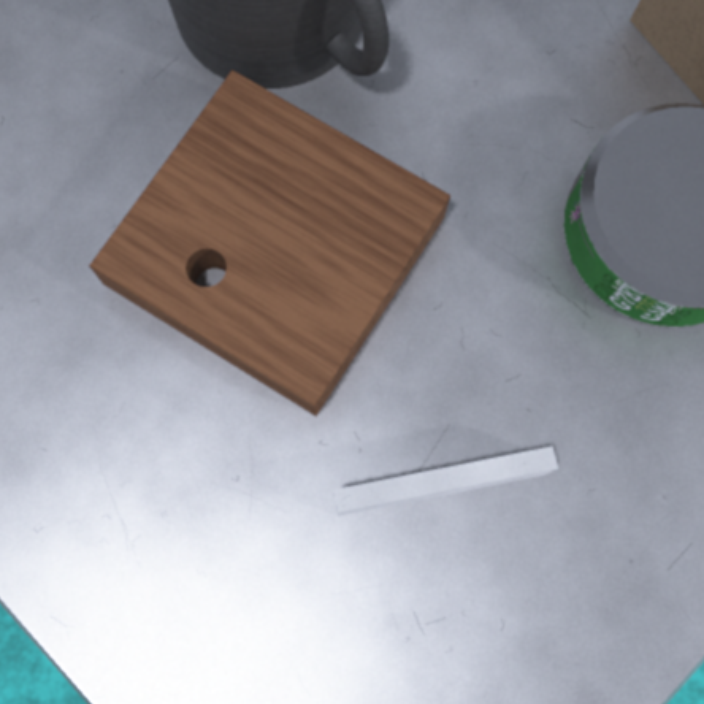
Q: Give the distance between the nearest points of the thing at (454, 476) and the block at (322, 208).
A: 3cm
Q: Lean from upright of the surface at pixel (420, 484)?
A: 90 deg
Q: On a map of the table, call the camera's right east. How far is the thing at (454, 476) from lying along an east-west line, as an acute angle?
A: 11 deg
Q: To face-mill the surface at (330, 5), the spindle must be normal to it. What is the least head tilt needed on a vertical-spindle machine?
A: 89 deg
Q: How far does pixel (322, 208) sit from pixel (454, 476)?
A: 12cm
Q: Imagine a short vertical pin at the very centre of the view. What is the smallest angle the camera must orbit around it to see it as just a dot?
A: 15 deg
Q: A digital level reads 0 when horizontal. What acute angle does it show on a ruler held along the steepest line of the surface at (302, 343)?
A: 0 deg
